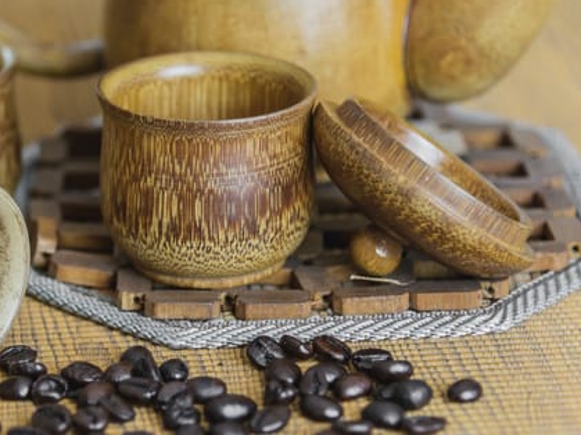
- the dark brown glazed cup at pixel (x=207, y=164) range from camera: 47.4 centimeters.
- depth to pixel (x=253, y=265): 48.9 centimeters.
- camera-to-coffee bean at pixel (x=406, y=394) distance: 44.9 centimeters.
